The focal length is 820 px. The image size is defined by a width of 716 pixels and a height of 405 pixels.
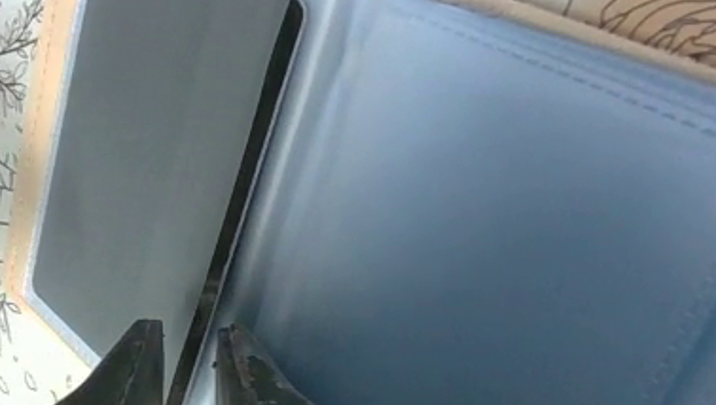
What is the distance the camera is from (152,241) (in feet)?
0.503

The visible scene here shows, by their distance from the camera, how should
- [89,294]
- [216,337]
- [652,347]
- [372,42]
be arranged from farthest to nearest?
[89,294] > [216,337] > [372,42] > [652,347]

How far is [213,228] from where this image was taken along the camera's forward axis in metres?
0.142

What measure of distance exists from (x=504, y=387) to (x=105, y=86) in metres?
0.098

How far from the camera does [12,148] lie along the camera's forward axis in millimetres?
197

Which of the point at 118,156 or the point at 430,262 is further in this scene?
the point at 118,156

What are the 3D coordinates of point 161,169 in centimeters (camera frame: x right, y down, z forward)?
(-3.7, -0.6, 14.9)

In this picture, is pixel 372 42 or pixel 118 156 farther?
pixel 118 156

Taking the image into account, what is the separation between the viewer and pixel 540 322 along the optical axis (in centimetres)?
10.3

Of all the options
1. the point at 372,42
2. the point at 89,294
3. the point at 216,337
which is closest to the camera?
the point at 372,42

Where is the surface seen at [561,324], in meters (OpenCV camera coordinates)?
(0.023, 0.014, 0.101)

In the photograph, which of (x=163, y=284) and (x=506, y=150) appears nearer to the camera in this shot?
(x=506, y=150)

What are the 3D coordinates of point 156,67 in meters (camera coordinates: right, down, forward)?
(-0.038, -0.025, 0.149)

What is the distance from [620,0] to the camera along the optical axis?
4.34 inches

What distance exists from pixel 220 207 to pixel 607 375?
0.069 m

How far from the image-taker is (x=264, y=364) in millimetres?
117

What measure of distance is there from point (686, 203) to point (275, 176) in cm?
6.1

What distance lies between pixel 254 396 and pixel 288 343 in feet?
0.095

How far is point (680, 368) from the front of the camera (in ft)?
0.312

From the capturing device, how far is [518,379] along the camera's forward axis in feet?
0.344

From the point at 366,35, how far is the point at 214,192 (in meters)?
0.040

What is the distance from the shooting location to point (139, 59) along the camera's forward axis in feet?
0.498

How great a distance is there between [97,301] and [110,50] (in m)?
0.052
